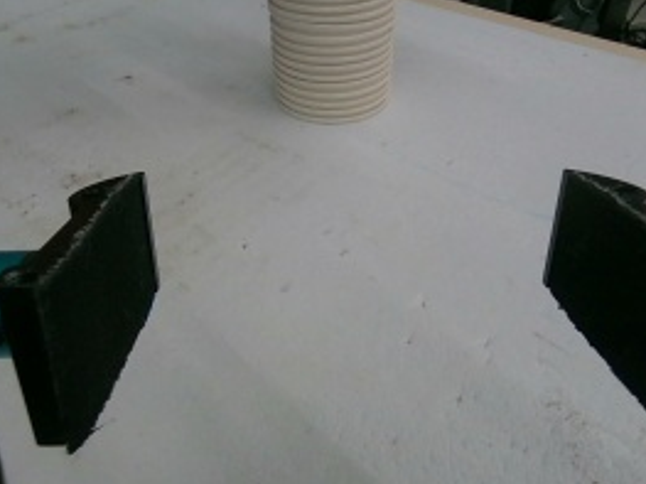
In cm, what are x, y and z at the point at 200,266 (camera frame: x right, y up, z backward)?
(-5.3, -1.0, -22.9)

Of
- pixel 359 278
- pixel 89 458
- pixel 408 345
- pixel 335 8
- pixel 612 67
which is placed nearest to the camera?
pixel 89 458

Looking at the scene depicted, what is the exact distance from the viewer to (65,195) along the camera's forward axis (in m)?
0.27

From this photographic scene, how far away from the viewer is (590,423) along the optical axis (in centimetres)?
17.7

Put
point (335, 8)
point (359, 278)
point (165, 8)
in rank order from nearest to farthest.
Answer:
point (359, 278), point (335, 8), point (165, 8)

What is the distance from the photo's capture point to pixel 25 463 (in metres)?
0.17

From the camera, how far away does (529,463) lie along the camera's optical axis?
16.8 cm

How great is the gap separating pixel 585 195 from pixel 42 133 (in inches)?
11.99

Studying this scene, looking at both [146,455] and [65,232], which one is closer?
[65,232]

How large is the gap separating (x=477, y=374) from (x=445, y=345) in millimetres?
16

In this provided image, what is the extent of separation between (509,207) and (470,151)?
4.9 centimetres

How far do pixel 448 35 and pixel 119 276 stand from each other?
374 millimetres

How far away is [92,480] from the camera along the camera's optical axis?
164 millimetres

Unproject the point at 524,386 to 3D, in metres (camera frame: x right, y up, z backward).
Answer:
(0.070, -0.050, -0.187)

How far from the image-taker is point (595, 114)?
1.045 feet

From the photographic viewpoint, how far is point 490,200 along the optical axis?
261 millimetres

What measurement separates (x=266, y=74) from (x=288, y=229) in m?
0.16

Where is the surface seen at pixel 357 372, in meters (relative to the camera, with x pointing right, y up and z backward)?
(0.012, -0.046, -0.192)

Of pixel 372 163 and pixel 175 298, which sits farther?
pixel 372 163

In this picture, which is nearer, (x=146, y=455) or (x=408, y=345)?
(x=146, y=455)

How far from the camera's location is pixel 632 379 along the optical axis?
90 millimetres

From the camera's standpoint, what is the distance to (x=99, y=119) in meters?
0.32

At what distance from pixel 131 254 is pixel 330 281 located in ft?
0.42
